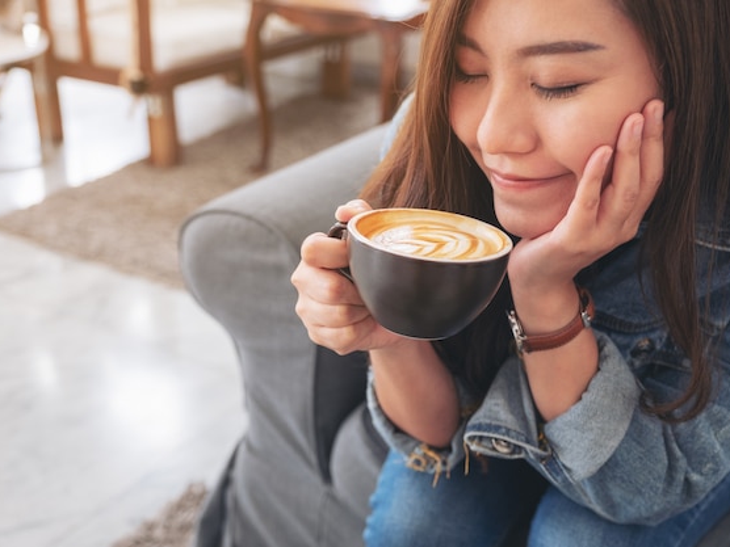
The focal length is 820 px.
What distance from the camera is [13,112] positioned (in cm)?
349

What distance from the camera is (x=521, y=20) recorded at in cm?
65

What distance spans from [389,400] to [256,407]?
0.32 meters

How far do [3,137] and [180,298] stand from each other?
1.52m

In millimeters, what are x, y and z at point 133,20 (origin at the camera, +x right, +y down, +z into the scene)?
(-783, -856, 2773)

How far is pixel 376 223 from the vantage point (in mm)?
650

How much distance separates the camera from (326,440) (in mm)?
1088

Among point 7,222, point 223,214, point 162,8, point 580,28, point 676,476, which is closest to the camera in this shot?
point 580,28

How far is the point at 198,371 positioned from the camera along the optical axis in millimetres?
1861

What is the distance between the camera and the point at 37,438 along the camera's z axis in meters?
1.63

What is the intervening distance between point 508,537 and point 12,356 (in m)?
1.35

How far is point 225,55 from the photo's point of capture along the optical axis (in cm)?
314

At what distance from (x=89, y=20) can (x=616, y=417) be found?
290cm

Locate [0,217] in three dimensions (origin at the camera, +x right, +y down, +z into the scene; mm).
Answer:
(-1122, -174, 2526)

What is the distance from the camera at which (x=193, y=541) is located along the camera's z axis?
1.28 m

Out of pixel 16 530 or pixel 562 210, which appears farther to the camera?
pixel 16 530

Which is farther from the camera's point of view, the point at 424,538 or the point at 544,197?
the point at 424,538

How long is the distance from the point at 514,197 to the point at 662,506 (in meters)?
0.33

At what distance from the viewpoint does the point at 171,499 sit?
1.50m

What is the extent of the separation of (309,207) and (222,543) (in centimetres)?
57

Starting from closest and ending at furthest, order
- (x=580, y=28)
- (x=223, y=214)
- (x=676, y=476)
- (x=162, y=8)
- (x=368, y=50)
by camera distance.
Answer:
(x=580, y=28)
(x=676, y=476)
(x=223, y=214)
(x=162, y=8)
(x=368, y=50)

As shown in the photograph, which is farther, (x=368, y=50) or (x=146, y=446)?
(x=368, y=50)

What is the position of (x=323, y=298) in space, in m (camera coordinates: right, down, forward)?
(-0.03, 0.02, 0.69)
